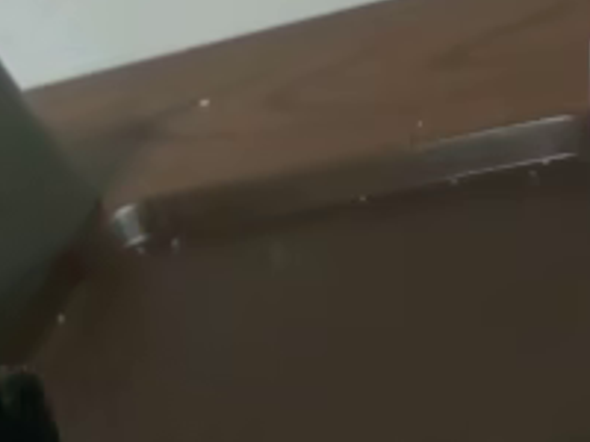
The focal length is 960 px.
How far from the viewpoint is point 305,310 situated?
40.5cm

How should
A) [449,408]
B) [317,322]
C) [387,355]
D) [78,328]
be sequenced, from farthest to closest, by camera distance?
[78,328], [317,322], [387,355], [449,408]

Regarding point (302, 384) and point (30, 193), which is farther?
point (30, 193)

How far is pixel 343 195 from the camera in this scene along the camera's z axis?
1.517ft

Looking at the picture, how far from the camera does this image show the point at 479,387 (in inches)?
13.04

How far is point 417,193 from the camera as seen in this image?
440 mm

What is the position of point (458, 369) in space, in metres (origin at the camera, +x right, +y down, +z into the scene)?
(0.058, 0.052, 0.342)

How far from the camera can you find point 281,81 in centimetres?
59.7

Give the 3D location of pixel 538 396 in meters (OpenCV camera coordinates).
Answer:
(0.080, 0.058, 0.316)

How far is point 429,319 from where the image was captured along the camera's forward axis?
0.369 meters

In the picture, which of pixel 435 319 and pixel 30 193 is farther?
pixel 30 193

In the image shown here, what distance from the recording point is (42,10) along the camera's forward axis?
0.715 m

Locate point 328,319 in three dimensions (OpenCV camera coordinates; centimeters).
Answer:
(1.5, 3.9, 39.5)

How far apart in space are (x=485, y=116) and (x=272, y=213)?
0.113 meters

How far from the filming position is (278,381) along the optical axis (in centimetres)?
37.9

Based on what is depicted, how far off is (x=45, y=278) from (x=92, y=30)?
0.260 m

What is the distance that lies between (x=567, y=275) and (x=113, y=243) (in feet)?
0.816

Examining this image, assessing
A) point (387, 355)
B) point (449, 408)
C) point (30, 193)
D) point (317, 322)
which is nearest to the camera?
point (449, 408)

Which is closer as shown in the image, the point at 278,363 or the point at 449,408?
the point at 449,408

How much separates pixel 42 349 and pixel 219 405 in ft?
0.378

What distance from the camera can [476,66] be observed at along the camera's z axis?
0.515 m

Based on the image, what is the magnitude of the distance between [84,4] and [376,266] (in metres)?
0.385

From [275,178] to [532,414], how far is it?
21.5 centimetres
